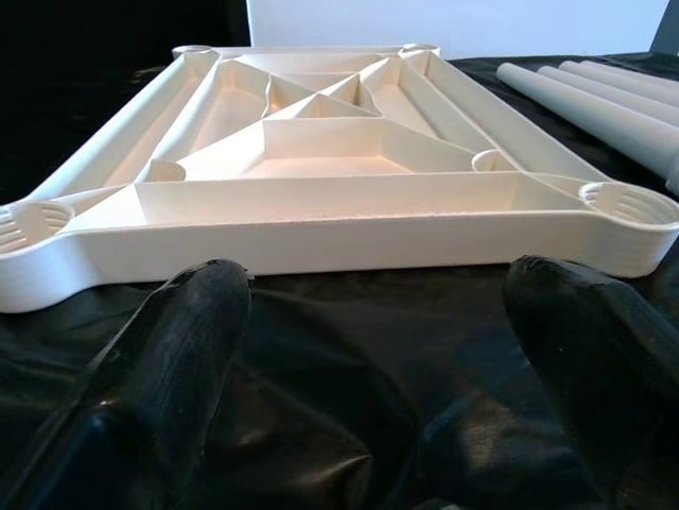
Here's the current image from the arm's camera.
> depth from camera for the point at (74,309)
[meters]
0.171 meters
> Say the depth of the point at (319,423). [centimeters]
13.5 centimeters
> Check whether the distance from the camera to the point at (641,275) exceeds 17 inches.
no
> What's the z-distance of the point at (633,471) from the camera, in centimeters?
6.2 centimeters
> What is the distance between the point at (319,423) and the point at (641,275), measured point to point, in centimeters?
16.1 centimeters
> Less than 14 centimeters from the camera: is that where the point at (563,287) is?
yes
